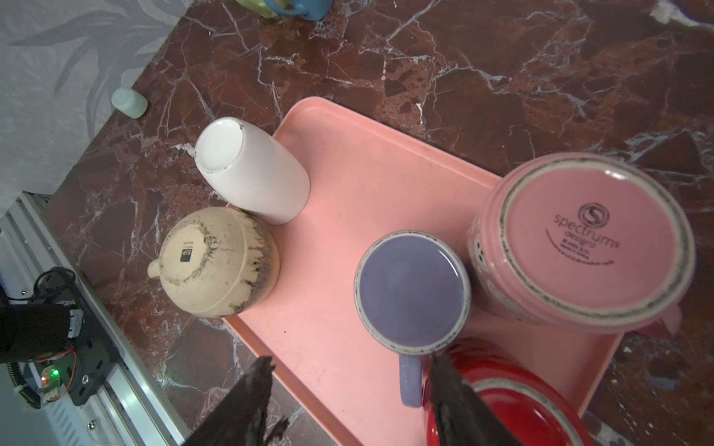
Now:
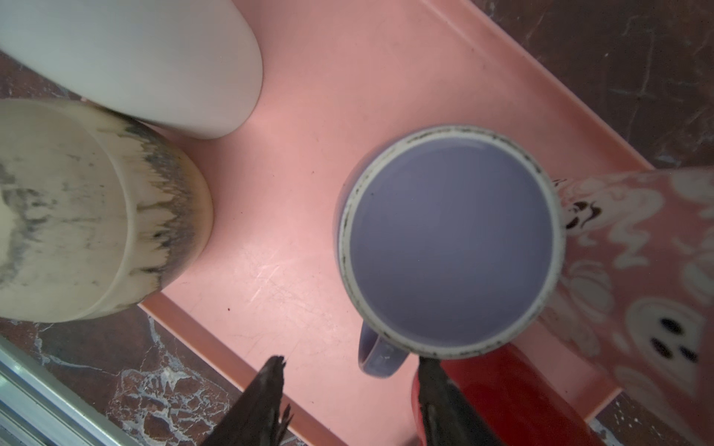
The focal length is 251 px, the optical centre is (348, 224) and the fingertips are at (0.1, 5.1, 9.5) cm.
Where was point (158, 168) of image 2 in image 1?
[258, 232]
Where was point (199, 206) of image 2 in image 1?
[274, 255]
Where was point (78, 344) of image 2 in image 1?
[187, 368]
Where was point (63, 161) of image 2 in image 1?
[225, 226]
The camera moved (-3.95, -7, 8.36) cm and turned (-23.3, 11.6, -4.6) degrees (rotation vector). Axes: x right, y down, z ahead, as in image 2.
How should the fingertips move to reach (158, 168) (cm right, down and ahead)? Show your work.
Same point in image 1: (258, 232)
Lens distortion: small, but non-square pixels can throw off triangulation
Depth by eye ≈ 12.2 cm
Right of the camera ≈ -9.3 cm
Down from the camera ≈ -2.5 cm
From the fingertips = (right, down, depth) - fingertips = (-9.3, -2.5, 12.2) - (0.1, 5.1, 9.5) = (-9.4, -7.6, 2.7) cm
Is that point where the fingertips would close? no
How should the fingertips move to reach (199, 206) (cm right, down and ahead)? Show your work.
Same point in image 1: (274, 255)
Lens distortion: small
Corrected for the turn = (274, 255) rotated by (23.3, -11.6, 4.6) degrees = (211, 139)
Parallax in y = 139 - 206 = -67 px
Pixels from centre = 139 - 224 = -85 px
Depth = (focal length · move down - pixels from centre · move ahead) / parallax = (251 · (-7) - (-85) · 8.36) / (-67) = (-1757 - (-710.6)) / (-67) = -1046.4 / (-67) = 15.6 cm
Right of the camera = (x - centre x) · depth / focal length = (199 - 348) · 15.6 / 251 = -9.3 cm
Down from the camera = (y - centre y) · depth / focal length = (206 - 224) · 15.6 / 251 = -1.1 cm
From the fingertips = (right, down, depth) - fingertips = (-9.3, -1.1, 15.6) - (0.1, 5.1, 9.5) = (-9.4, -6.2, 6.1) cm
Is that point where the fingertips would close? no
